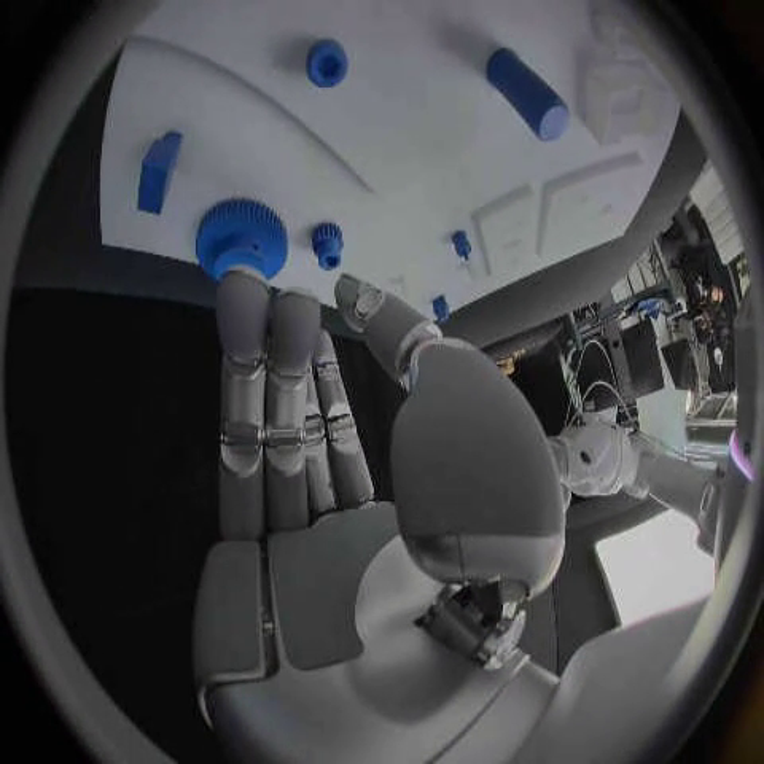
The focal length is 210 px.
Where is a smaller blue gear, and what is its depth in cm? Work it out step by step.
Position in the image: (327, 242)
Edges: (327, 223), (327, 269)
Apparent span = 269 - 223 = 46 px
Physical span ≈ 2.6 cm
Depth = focal length * physical span / apparent span = 210 * 2.6 / 46 = 11.9 cm
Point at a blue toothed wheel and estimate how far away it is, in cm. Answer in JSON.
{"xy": [242, 239], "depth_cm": 9.8}
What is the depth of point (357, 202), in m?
0.12
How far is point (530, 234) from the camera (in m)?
0.16
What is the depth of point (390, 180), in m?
0.10
